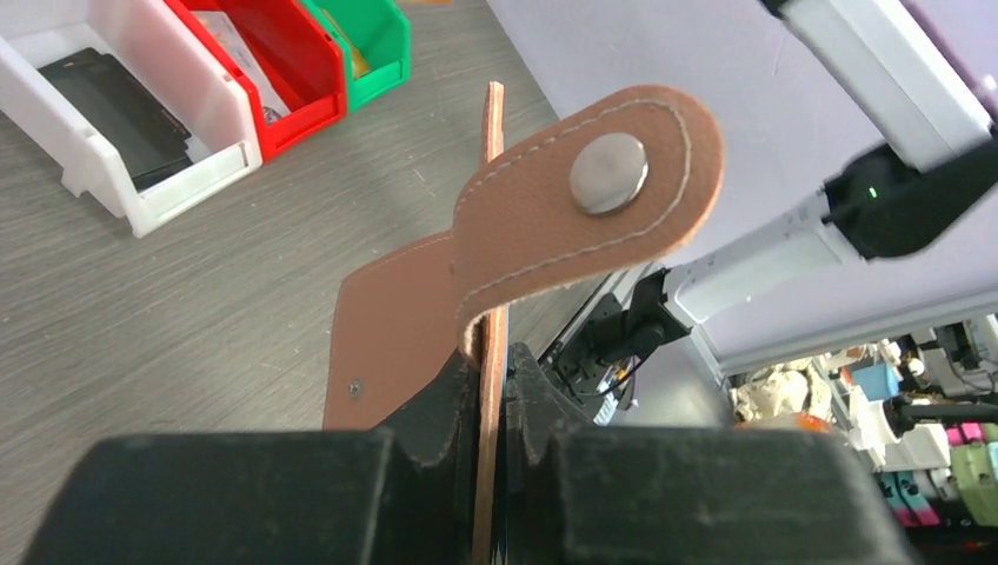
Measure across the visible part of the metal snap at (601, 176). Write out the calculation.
Physical size: about 1.5 cm
Endpoints: (571, 191), (646, 154)
Apparent size = sqrt((646 - 571)^2 + (191 - 154)^2) = 84 px
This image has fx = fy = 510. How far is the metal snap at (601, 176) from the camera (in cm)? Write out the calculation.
Depth = focal length * physical size / apparent size = 510 * 1.5 / 84 = 9.1 cm
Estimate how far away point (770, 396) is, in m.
0.911
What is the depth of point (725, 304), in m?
0.567
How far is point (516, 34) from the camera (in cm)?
87.7
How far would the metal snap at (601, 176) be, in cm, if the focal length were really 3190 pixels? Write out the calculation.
Depth = focal length * physical size / apparent size = 3190 * 1.5 / 84 = 57.0 cm
